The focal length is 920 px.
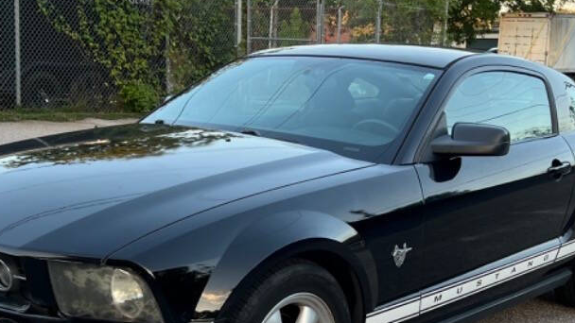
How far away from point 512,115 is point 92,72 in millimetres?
9966

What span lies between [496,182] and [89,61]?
1031cm

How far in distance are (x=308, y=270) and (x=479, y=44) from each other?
4999 cm

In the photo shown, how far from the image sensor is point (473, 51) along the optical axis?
4.76 metres

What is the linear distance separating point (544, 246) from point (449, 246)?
3.09ft

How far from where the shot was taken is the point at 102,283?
8.64 feet

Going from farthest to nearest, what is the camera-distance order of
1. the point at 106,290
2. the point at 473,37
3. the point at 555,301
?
the point at 473,37 > the point at 555,301 > the point at 106,290

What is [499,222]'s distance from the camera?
4032mm

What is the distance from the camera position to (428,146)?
12.2ft

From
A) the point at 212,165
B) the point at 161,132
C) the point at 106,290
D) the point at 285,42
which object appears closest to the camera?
the point at 106,290

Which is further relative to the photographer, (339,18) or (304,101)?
(339,18)

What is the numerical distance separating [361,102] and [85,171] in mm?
1319

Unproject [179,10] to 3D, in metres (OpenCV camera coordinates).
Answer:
(-1.64, -2.27, 14.03)

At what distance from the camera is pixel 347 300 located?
3283 mm

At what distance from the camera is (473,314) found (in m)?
3.94

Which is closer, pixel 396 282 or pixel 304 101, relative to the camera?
pixel 396 282

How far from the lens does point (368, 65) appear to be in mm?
4249

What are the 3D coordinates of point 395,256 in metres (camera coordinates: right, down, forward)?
(0.40, 0.35, 3.41)

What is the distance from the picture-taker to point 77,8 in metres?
13.1

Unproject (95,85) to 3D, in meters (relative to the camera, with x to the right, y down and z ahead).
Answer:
(-2.82, -1.12, 13.58)

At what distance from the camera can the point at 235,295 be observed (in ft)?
9.10

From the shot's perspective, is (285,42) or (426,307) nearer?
(426,307)

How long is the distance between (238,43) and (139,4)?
194 centimetres
